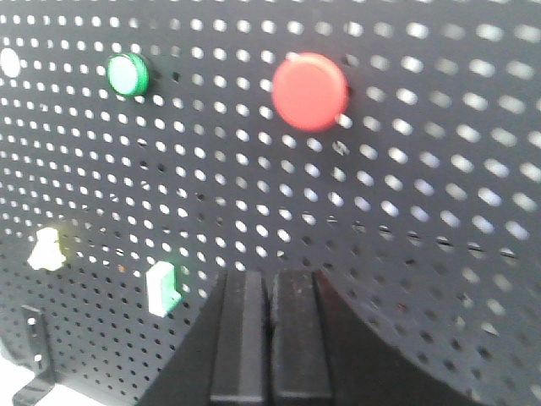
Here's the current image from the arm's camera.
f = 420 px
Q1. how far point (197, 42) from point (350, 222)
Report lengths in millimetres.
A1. 143 mm.

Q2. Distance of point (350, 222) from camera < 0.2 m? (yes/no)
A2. No.

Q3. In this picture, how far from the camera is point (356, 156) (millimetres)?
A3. 235 mm.

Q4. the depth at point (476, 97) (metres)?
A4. 0.203 m.

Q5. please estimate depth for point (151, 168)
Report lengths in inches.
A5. 11.8 in.

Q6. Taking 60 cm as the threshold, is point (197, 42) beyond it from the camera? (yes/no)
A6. No.

